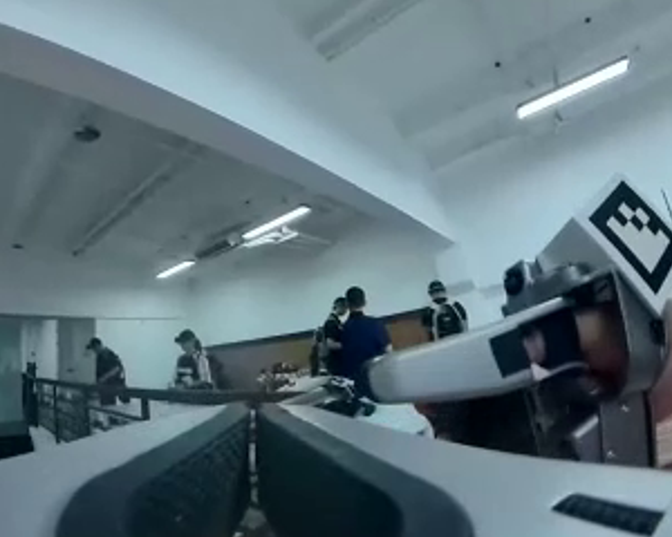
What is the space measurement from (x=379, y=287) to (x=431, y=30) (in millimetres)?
3691

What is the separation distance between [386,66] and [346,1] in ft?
2.859

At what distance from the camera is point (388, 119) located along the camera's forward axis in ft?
12.203

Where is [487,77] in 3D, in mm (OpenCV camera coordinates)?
(1812, -2112, 3523)

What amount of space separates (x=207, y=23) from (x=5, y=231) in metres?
5.658

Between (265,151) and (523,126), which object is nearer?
(265,151)

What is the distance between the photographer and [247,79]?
1.600 metres

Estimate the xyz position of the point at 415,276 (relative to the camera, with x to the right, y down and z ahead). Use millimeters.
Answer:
(1212, 124, 5264)

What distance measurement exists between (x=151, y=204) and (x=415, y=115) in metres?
3.848

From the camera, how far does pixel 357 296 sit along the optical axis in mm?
2982

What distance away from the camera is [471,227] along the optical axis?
478.8cm

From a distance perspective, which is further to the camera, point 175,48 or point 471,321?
point 471,321

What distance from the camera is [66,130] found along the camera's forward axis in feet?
8.785

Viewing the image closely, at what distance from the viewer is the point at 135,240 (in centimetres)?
538.6

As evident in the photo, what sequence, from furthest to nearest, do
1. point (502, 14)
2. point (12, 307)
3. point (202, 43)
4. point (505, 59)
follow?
point (12, 307) > point (505, 59) > point (502, 14) > point (202, 43)

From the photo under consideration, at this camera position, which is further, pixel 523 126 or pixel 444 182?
pixel 444 182

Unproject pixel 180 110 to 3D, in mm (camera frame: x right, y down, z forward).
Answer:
(-615, -653, 1190)

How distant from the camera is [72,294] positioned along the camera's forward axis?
16.237ft

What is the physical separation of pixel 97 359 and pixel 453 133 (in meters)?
6.178

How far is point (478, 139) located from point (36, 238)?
7.363m

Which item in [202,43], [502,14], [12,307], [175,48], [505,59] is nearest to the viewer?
[175,48]

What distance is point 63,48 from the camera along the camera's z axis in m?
0.715

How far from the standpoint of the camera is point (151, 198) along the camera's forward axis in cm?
405.6
